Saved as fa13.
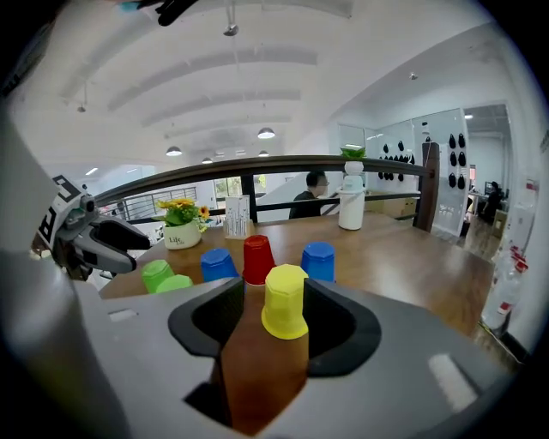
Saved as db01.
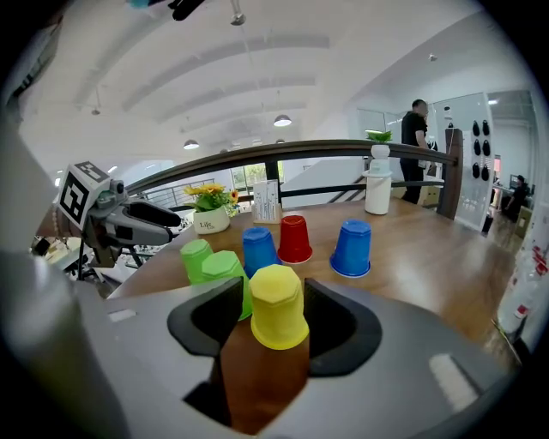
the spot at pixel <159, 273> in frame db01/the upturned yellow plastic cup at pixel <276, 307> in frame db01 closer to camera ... The upturned yellow plastic cup at pixel <276, 307> in frame db01
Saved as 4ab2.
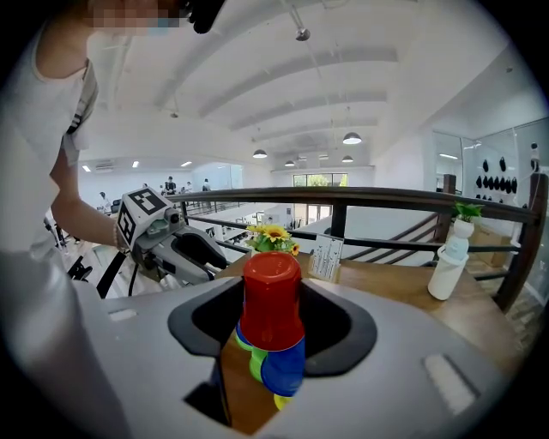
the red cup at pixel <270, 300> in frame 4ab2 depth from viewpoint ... 99 mm
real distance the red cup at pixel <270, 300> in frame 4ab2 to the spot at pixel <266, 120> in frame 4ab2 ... 4893 mm
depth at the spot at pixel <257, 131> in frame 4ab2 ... 4313 mm
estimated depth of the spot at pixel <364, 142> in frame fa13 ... 2930 mm
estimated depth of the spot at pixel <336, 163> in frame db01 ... 1985 mm
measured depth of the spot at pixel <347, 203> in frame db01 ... 520 mm
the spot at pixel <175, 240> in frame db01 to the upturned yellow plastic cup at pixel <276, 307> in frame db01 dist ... 460 mm
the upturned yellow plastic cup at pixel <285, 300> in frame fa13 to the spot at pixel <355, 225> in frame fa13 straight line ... 393 mm
